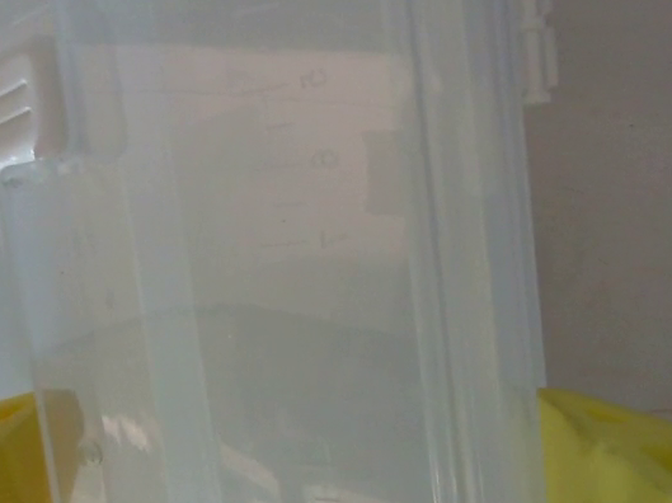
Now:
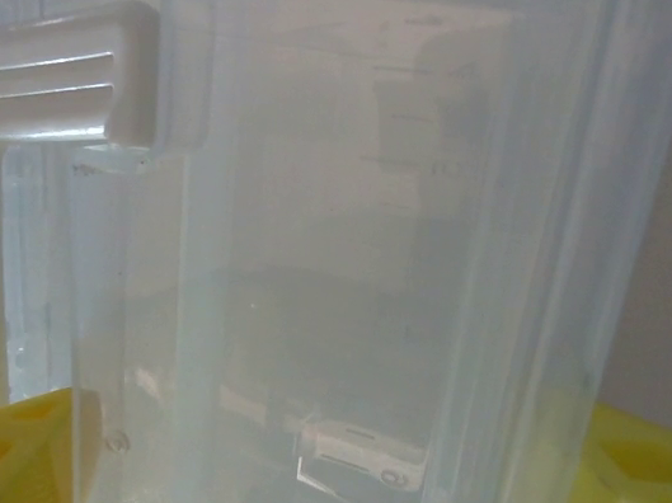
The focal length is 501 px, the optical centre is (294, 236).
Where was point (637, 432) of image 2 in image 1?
on the gripper
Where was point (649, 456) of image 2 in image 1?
on the gripper
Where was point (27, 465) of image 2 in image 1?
on the gripper
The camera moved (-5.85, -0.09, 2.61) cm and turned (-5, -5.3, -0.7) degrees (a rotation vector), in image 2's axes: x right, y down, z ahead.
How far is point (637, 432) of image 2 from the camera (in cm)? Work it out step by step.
Same point in image 1: it moves with the camera, so can't triangulate
Estimated depth ~ 7.1 cm
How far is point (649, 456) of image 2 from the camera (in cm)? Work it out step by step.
Same point in image 1: it moves with the camera, so can't triangulate
Estimated depth ~ 6.6 cm
